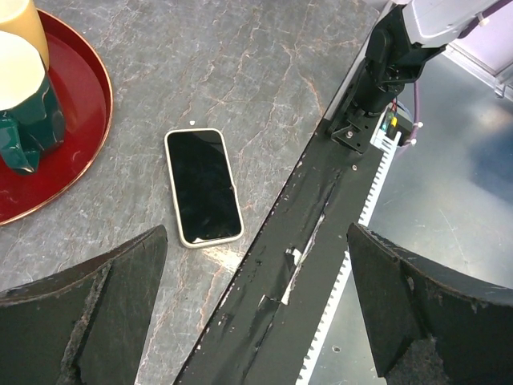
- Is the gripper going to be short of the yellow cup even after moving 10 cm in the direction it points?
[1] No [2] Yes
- 2
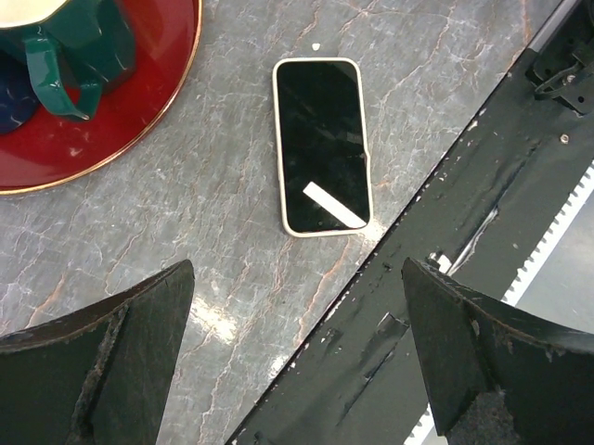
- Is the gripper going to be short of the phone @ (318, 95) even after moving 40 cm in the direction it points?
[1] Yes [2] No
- 2
